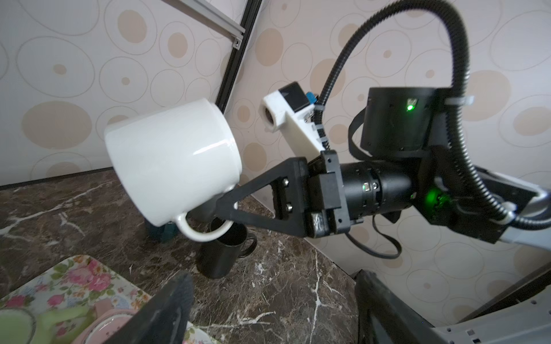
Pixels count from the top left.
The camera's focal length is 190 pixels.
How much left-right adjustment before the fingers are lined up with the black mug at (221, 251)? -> left: 3.8 in
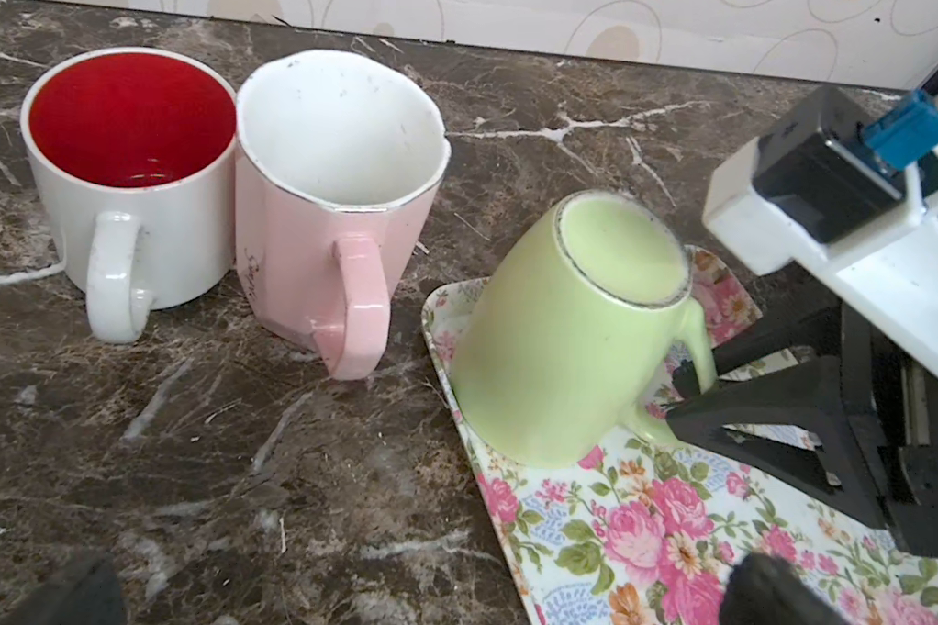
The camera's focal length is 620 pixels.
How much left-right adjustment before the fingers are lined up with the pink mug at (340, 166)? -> left: 1.5 in
